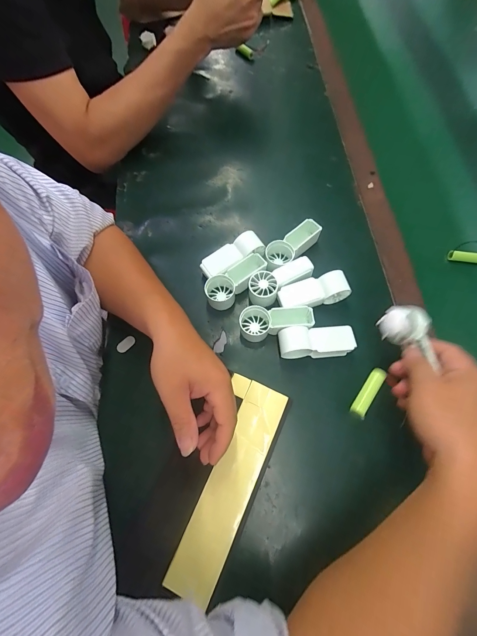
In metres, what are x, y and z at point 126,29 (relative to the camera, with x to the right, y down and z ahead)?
(-0.262, -0.678, 0.696)

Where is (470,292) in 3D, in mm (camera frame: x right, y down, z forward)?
(354, -39, 452)

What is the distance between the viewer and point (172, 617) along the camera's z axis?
0.205 m

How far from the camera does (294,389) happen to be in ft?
1.295

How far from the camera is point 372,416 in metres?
0.365

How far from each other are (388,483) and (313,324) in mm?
202

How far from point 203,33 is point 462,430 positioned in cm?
60.7

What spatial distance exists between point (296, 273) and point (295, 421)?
19.6 centimetres

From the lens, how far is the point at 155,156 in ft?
1.748

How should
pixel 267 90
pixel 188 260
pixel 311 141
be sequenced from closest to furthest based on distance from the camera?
pixel 188 260 < pixel 311 141 < pixel 267 90

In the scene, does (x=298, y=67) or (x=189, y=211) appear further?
(x=298, y=67)

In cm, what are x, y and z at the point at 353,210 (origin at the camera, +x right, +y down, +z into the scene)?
(18.2, -17.0, 47.0)

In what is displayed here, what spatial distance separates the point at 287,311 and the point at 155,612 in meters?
0.318

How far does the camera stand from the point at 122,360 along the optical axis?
1.301 ft

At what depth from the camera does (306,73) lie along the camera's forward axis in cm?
59.3

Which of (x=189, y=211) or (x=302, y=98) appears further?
(x=302, y=98)

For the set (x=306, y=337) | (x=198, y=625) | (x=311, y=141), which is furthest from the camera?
(x=311, y=141)

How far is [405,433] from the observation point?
0.349m

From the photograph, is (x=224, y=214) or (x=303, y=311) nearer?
(x=303, y=311)

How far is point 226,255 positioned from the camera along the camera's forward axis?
1.367 feet

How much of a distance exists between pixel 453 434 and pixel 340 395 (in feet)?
0.511

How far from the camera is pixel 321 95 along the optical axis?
0.577 metres

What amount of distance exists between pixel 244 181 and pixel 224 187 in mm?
40
